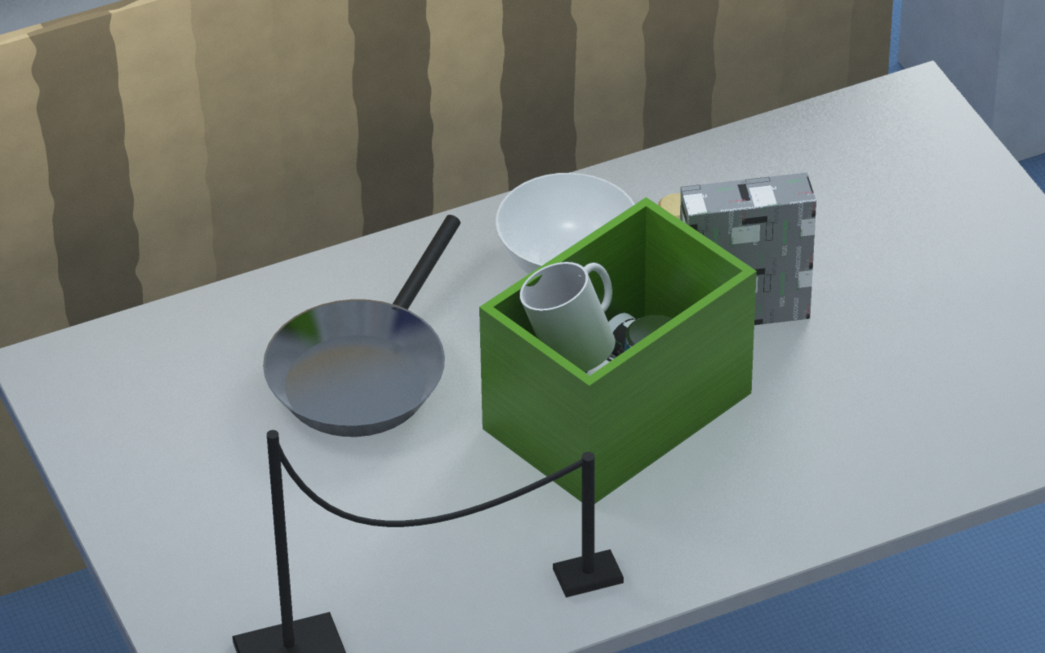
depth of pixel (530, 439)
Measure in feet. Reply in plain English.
16.5 ft.
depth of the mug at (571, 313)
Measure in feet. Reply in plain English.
16.2 ft.
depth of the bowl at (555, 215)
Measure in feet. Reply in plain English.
17.6 ft.
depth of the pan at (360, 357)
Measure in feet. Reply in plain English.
17.1 ft.
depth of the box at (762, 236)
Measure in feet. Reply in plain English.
16.9 ft.
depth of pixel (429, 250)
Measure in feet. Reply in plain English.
17.3 ft.
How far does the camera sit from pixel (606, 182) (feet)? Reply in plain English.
Its depth is about 17.6 ft.
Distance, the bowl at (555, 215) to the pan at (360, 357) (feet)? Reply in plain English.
They're about 1.2 ft apart.
